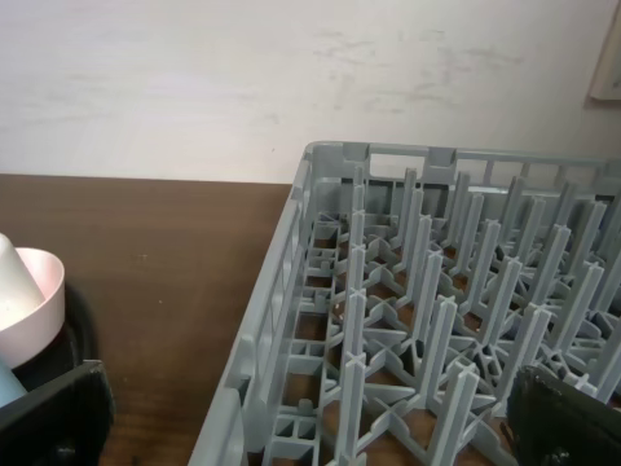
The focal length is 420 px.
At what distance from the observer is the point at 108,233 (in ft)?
1.608

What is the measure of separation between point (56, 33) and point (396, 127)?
0.464 meters

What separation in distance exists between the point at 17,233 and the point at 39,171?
0.620ft

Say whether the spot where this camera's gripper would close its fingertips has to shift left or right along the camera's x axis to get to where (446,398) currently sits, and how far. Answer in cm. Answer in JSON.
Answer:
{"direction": "right", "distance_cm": 6.9}

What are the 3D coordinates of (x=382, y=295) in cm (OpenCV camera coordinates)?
(6.7, 5.9, 39.2)

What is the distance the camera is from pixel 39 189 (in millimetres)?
589

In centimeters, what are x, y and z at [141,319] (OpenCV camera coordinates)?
(-14.7, 7.5, 36.6)

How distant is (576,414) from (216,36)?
56.3cm

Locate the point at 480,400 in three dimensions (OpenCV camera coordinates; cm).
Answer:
(11.5, 11.3, 28.3)

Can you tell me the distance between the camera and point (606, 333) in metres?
0.352

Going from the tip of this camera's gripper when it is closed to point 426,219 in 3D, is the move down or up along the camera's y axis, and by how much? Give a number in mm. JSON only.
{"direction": "up", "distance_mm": 46}

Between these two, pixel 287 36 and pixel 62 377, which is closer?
pixel 62 377

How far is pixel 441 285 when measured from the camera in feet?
1.298

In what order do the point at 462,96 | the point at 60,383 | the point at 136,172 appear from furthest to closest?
the point at 136,172, the point at 462,96, the point at 60,383

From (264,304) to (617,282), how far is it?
12.61 inches

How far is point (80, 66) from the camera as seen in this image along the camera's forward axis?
1.826ft

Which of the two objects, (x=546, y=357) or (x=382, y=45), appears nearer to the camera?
(x=546, y=357)

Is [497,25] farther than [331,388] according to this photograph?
Yes

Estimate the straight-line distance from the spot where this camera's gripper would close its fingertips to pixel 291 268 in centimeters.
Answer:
21.9

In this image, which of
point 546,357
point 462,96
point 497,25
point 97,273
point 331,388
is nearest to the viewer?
point 331,388

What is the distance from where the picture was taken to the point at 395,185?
480 millimetres

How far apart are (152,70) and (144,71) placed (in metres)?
0.011

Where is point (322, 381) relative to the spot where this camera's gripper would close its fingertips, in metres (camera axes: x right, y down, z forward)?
(0.009, 0.067, 0.193)

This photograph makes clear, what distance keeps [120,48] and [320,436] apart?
0.531 metres

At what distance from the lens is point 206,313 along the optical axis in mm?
374

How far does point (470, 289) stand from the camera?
0.371 m

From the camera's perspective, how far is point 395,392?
0.283m
